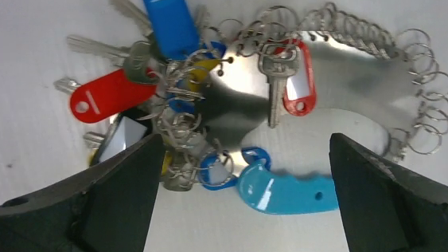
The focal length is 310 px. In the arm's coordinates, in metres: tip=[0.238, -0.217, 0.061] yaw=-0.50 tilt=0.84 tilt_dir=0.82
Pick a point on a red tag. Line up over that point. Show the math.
Red tag: pixel (110, 95)
Going straight down, the gripper lands at: (227, 127)
Gap right in the image ≈ -0.066 m
Gap up in the image ≈ 0.021 m
Image right, in the arm's axes = (cos(yaw), sin(yaw)) = (cos(-0.50), sin(-0.50)) = (0.878, -0.479)
Image up, in the arm's axes = (-sin(yaw), cos(yaw)) = (0.479, 0.878)
Move = gap right × image right + gap up × image up = -0.066 × (0.878, -0.479) + 0.021 × (0.479, 0.878) = (-0.048, 0.050) m
Target = tip + move = (0.238, -0.217) + (-0.048, 0.050) = (0.190, -0.167) m
Length of the move = √((-0.048)² + 0.050²) = 0.069 m
Lined up already (within 0.02 m)? 0.069 ≥ 0.02, so no
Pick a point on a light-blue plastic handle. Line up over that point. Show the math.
Light-blue plastic handle: pixel (270, 193)
Going straight down, the gripper lands at: (227, 127)
Gap right in the image ≈ 0.028 m
Gap up in the image ≈ -0.044 m
Image right, in the arm's axes = (cos(yaw), sin(yaw)) = (cos(-0.50), sin(-0.50)) = (0.878, -0.479)
Image up, in the arm's axes = (-sin(yaw), cos(yaw)) = (0.479, 0.878)
Move = gap right × image right + gap up × image up = 0.028 × (0.878, -0.479) + (-0.044) × (0.479, 0.878) = (0.004, -0.052) m
Target = tip + move = (0.238, -0.217) + (0.004, -0.052) = (0.242, -0.269) m
Length of the move = √(0.004² + (-0.052)²) = 0.052 m
Lined up already (within 0.02 m)? 0.052 ≥ 0.02, so no
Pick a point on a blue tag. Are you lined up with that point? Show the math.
Blue tag: pixel (177, 37)
Going straight down, the gripper lands at: (227, 127)
Gap right in the image ≈ -0.029 m
Gap up in the image ≈ 0.054 m
Image right, in the arm's axes = (cos(yaw), sin(yaw)) = (cos(-0.50), sin(-0.50)) = (0.878, -0.479)
Image up, in the arm's axes = (-sin(yaw), cos(yaw)) = (0.479, 0.878)
Move = gap right × image right + gap up × image up = -0.029 × (0.878, -0.479) + 0.054 × (0.479, 0.878) = (0.000, 0.061) m
Target = tip + move = (0.238, -0.217) + (0.000, 0.061) = (0.238, -0.156) m
Length of the move = √(0.000² + 0.061²) = 0.061 m
Lined up (within 0.02 m)? 0.061 ≥ 0.02, so no
